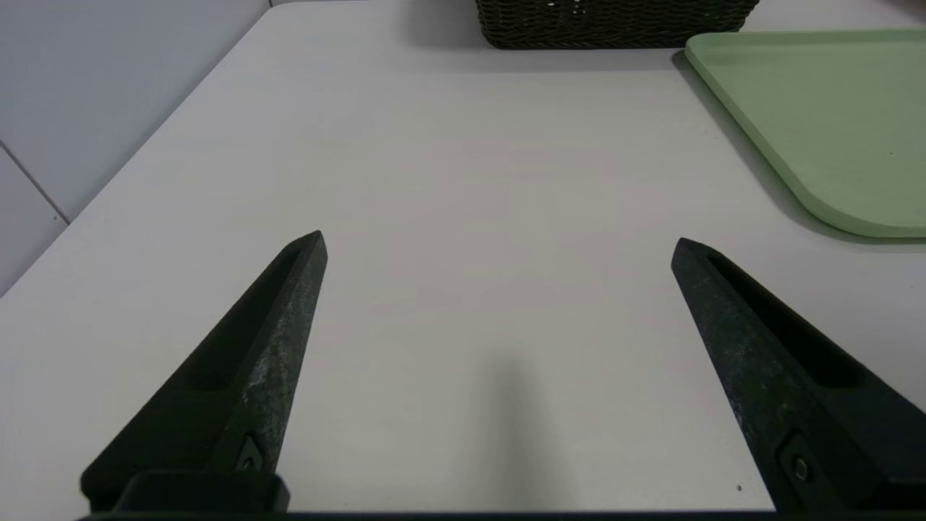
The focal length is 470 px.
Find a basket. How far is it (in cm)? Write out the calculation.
Pixel: (525, 24)
Opposite edges: (480, 24), (742, 24)
Size in pixels = 742 − 480 = 262 px
Physical size ≈ 23.3 cm
Depth = focal length × physical size ÷ size in pixels = 470 × 23.3 ÷ 262 = 41.8 cm
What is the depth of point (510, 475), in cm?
17.4
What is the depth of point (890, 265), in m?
0.240
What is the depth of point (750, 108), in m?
0.348
